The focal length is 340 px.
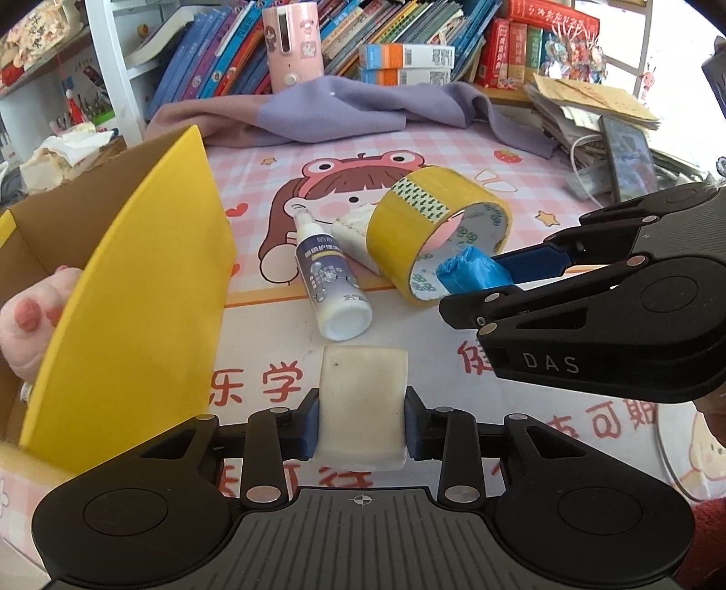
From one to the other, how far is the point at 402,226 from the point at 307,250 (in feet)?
0.235

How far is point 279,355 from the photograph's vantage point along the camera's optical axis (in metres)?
0.206

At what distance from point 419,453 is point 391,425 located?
0.029 meters

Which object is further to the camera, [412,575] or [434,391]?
[434,391]

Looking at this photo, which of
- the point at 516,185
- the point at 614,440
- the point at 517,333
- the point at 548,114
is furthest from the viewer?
the point at 548,114

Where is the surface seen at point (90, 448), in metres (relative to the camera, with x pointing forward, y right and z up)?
(0.078, -0.091, -0.045)

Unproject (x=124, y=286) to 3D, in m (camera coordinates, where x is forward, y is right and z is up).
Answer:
(0.113, -0.099, 0.011)

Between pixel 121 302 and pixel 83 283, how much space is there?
0.023 m

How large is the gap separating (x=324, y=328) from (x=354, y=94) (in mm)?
356

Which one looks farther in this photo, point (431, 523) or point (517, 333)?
point (517, 333)

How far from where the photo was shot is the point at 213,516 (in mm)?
50

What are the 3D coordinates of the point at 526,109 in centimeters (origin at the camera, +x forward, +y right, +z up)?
(46.0, 27.9, 35.4)

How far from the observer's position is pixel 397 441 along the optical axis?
12.3cm

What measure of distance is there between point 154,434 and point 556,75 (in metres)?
0.689

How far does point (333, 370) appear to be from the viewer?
0.140 meters

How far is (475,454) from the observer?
0.241 ft

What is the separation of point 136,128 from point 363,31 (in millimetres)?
417

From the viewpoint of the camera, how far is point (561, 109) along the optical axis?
0.320m

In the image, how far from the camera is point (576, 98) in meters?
0.315

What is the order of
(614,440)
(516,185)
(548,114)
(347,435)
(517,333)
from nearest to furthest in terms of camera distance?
1. (517,333)
2. (347,435)
3. (614,440)
4. (516,185)
5. (548,114)

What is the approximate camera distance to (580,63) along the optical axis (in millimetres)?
382

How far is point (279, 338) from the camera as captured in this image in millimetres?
214

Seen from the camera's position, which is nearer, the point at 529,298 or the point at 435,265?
the point at 529,298
